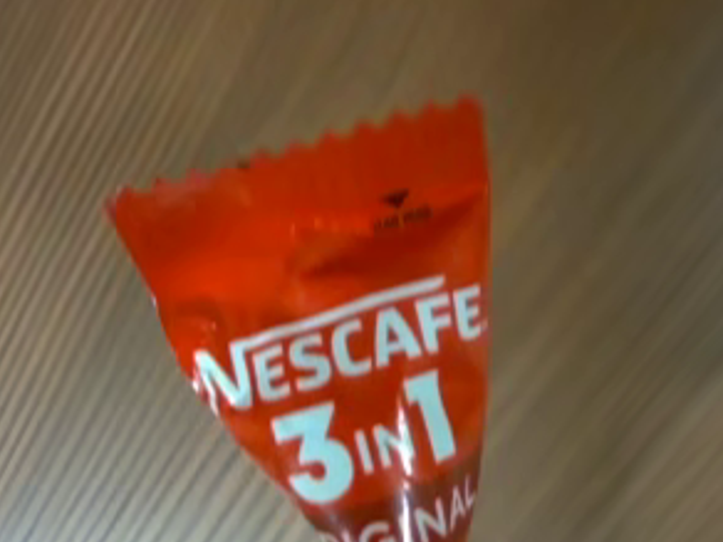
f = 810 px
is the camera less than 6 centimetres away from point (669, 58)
no

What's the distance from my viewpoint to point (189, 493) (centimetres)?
14.3 centimetres, roughly.

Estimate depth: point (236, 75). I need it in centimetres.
Point (236, 75) sits about 13.5 centimetres away.

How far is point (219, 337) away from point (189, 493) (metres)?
It comes to 0.081 metres.

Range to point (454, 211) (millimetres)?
It's roughly 71 millimetres from the lens.

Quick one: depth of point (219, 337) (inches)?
Around 2.8 inches.

